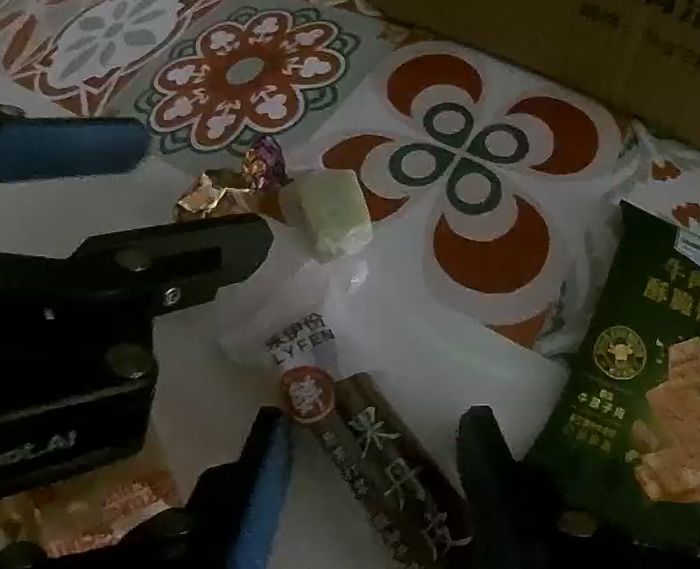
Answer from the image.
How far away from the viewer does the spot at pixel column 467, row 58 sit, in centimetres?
roughly 18.4 cm

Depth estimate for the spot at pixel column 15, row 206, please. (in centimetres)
roughly 18.0 cm

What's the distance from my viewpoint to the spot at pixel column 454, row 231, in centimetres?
roughly 15.2 cm

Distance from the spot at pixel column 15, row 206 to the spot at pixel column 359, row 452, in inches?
roughly 6.4 in

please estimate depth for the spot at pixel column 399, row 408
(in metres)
roughly 0.131 m

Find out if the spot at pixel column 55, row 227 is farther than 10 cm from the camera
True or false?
true

